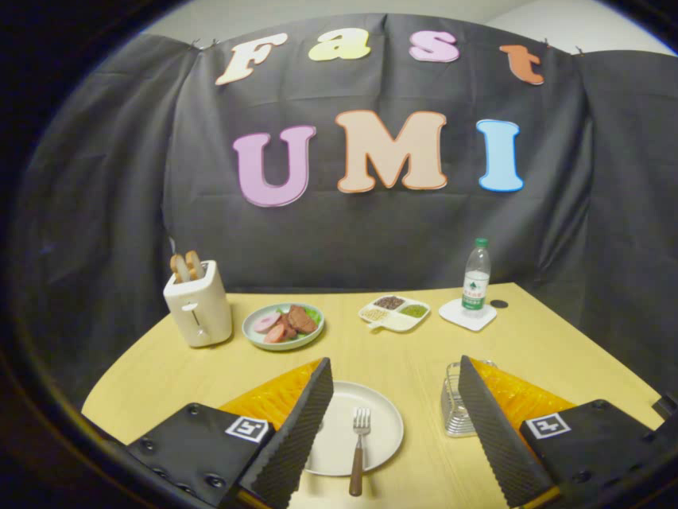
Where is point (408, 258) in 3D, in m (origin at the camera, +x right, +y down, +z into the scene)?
(0.234, 0.016, 0.854)

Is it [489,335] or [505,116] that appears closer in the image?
[489,335]

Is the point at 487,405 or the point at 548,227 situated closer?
the point at 487,405

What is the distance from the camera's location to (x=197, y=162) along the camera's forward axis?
0.86m

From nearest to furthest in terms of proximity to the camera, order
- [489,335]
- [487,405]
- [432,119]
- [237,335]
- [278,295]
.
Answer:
1. [487,405]
2. [489,335]
3. [237,335]
4. [432,119]
5. [278,295]

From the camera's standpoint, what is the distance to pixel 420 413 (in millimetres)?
315

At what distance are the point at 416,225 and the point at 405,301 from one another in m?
0.30

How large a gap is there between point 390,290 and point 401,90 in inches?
31.83

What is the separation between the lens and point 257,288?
3.164ft

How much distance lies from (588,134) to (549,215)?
0.47 metres

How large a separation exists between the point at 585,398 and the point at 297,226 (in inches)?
36.78

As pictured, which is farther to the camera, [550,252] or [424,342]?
[550,252]

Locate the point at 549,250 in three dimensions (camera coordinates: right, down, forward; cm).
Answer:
(78.5, -2.9, 75.1)

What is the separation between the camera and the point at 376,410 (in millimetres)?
333

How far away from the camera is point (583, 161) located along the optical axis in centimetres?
61.1

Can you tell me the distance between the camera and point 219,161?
0.85 metres

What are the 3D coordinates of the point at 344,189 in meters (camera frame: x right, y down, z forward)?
(0.011, -0.238, 0.818)

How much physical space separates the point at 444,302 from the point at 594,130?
1.05 meters

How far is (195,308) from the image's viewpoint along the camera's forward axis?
0.55 metres

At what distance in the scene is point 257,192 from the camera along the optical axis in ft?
2.82

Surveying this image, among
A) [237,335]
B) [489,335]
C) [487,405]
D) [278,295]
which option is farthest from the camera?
[278,295]

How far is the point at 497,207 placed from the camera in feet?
2.49

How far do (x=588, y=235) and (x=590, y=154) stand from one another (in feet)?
1.31
